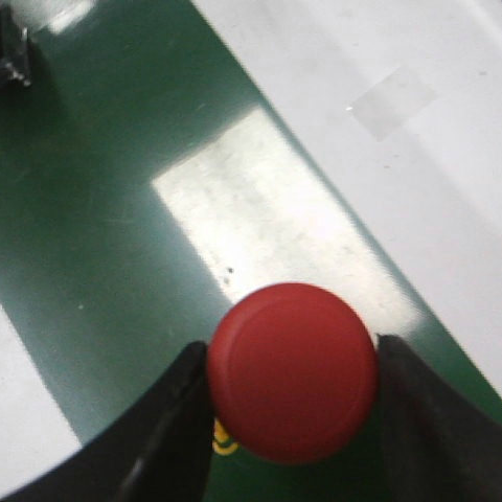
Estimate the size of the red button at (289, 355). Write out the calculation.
Actual size: about 3.6 cm
Edge pixels: (278, 285), (308, 461)
Size in pixels = sqrt((308 - 278)^2 + (461 - 285)^2) = 179 px
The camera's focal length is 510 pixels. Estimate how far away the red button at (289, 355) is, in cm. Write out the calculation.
Depth = focal length * actual size / size in pixels = 510 * 3.6 / 179 = 10.3 cm
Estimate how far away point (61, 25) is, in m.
0.250
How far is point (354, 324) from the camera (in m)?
0.109
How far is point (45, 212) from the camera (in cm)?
22.9
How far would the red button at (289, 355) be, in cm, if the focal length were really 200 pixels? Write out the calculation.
Depth = focal length * actual size / size in pixels = 200 * 3.6 / 179 = 4.0 cm
